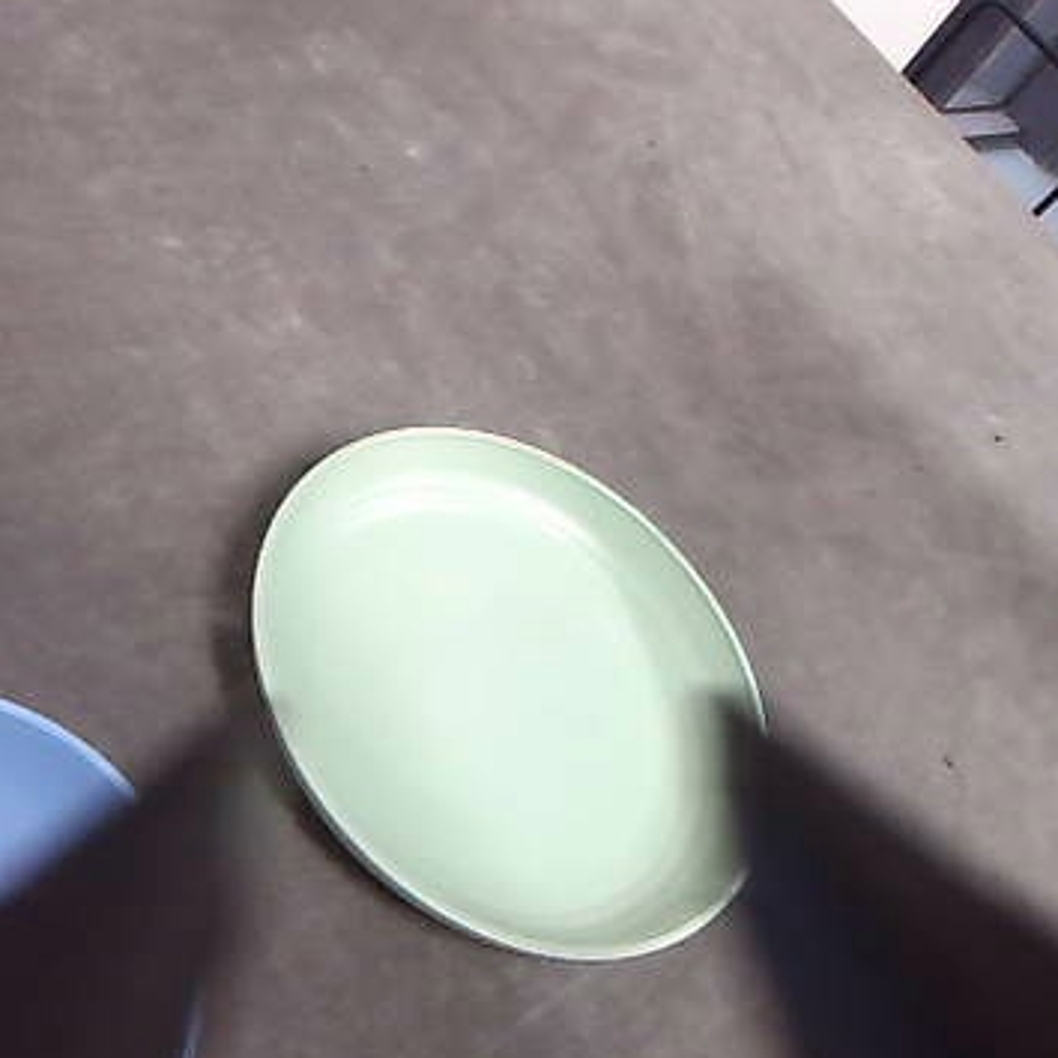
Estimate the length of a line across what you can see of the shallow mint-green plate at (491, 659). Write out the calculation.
Physical size ≈ 19.6 cm
Edge pixels: (298, 484), (721, 906)
Apparent size = sqrt((721 - 298)^2 + (906 - 484)^2) = 598 px
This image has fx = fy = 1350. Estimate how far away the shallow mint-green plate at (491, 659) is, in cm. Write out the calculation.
Depth = focal length * physical size / apparent size = 1350 * 19.6 / 598 = 44.2 cm
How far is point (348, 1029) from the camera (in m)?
0.378
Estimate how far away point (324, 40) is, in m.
0.703
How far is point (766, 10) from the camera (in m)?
1.036
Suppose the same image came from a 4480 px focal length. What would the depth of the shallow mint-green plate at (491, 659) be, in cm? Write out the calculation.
Depth = focal length * physical size / apparent size = 4480 * 19.6 / 598 = 146.8 cm
